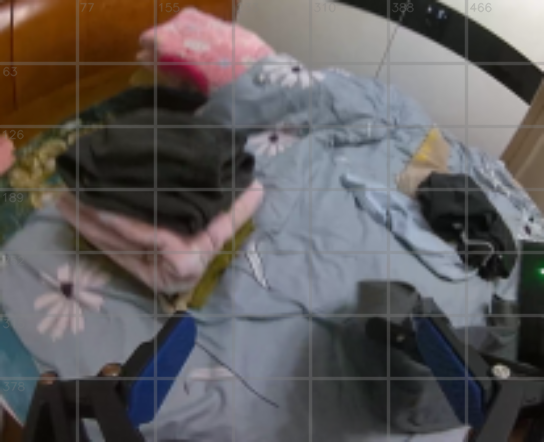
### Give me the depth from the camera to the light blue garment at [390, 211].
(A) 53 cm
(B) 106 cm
(A)

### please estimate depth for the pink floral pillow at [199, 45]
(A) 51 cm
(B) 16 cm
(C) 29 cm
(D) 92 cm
(A)

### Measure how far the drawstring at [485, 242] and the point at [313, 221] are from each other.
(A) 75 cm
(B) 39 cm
(B)

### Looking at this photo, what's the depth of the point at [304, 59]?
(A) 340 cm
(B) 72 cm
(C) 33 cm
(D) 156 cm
(D)

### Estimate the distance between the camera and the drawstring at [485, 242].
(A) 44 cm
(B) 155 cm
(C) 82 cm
(A)

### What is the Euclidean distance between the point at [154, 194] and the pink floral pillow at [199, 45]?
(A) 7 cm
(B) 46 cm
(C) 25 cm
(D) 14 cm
(B)

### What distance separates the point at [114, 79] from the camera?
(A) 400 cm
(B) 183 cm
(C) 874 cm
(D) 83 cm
(D)

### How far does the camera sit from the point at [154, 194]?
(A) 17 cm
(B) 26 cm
(B)

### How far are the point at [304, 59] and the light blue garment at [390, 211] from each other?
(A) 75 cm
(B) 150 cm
(B)

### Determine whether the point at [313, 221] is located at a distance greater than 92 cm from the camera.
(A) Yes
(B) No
(B)

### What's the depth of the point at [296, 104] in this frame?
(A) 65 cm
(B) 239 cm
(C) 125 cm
(A)

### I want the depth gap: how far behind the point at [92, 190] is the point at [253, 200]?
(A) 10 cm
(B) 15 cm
(B)

